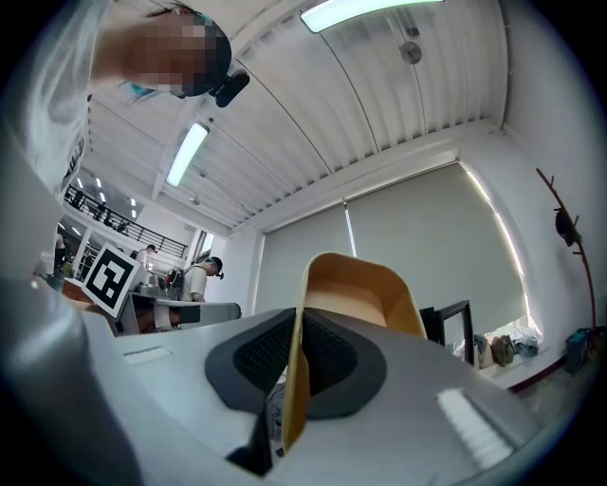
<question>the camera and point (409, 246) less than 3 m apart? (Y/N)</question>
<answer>Y</answer>
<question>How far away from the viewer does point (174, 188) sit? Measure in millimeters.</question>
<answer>The camera is 2002 mm from point (174, 188).</answer>
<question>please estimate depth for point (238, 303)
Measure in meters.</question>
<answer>It's about 2.258 m away.</answer>
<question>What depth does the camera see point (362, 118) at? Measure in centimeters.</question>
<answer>Somewhere near 124.8 cm.</answer>
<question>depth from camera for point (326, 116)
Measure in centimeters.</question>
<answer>Point (326, 116) sits about 126.6 cm away.</answer>
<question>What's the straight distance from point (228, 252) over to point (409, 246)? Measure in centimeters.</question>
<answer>~340.8 cm</answer>
